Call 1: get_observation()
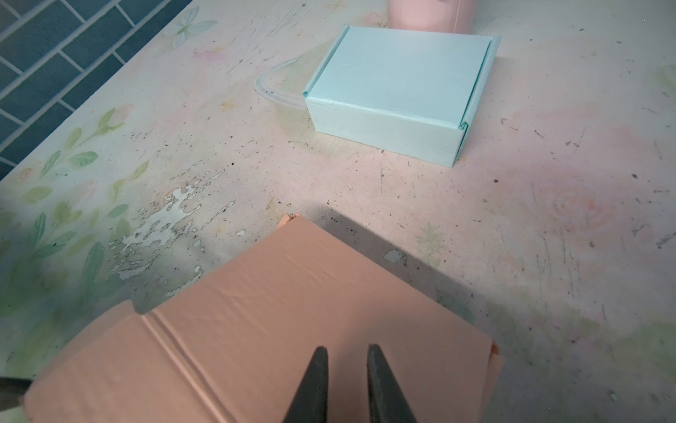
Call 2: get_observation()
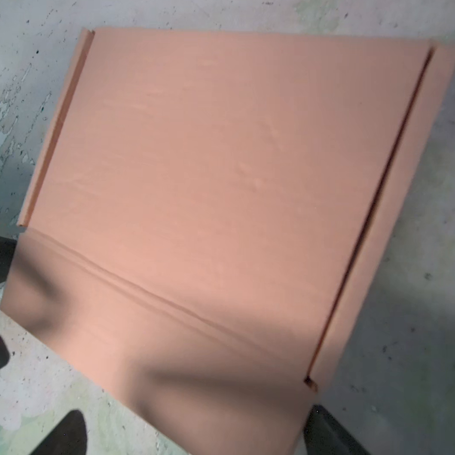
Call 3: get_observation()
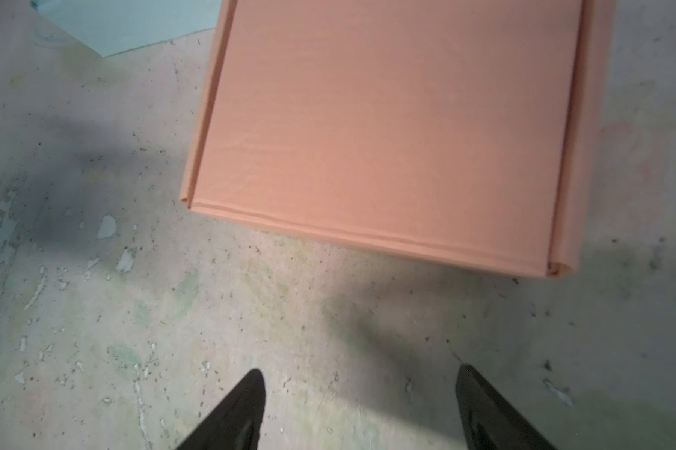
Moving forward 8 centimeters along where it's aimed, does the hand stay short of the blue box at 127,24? Yes
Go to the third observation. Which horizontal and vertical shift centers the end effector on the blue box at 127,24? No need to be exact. 17 centimeters left, 13 centimeters up
